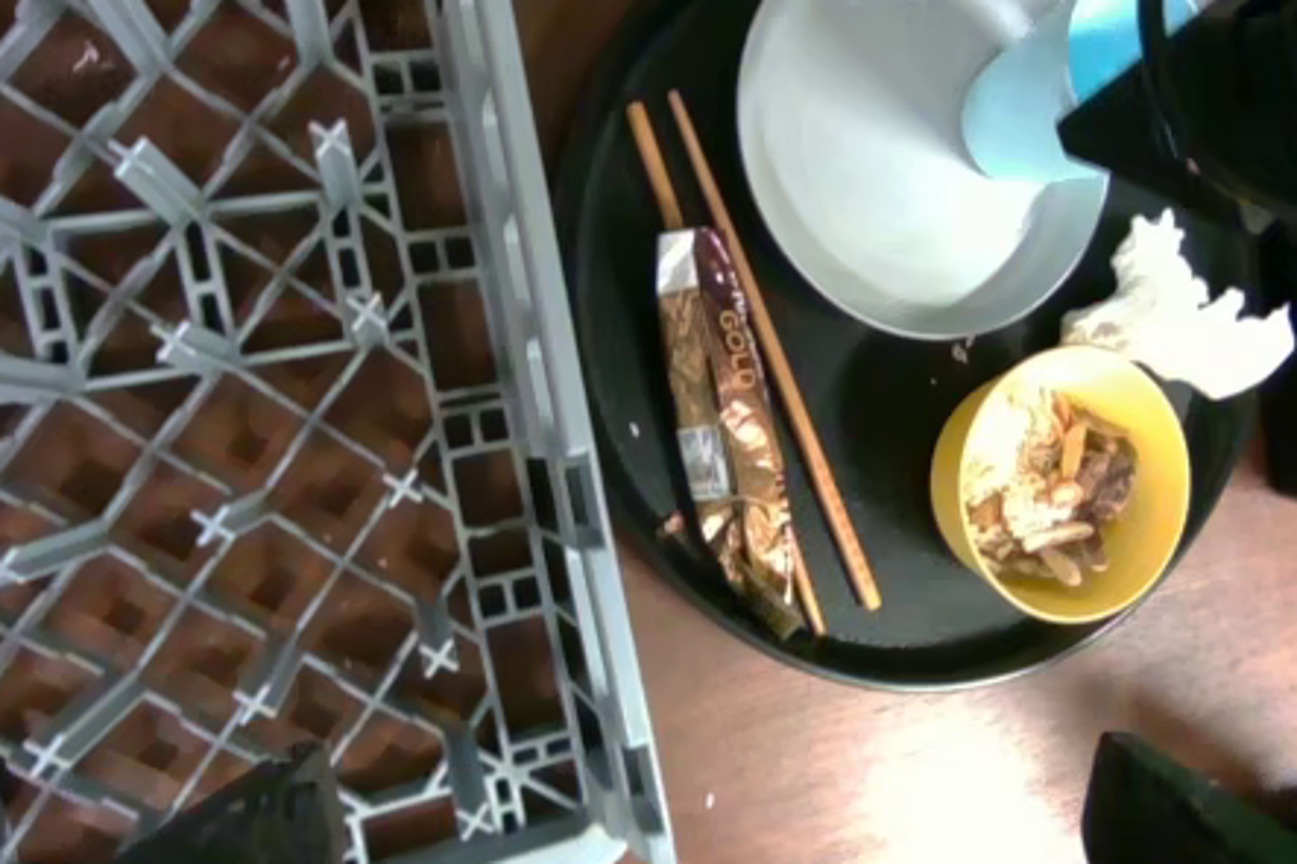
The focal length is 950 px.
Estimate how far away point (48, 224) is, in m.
0.322
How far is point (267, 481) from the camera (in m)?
0.347
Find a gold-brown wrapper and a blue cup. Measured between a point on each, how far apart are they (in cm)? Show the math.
Gold-brown wrapper: at (727, 446), depth ≈ 38.7 cm
Blue cup: at (1078, 51), depth ≈ 35.3 cm
Gap across the image ≈ 19.7 cm
Depth gap = 38.7 − 35.3 = 3.4 cm
Total distance = √(gap across the image² + depth gap²) = √(19.7² + 3.4²) = 20.0 cm
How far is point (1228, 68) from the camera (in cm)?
25.5
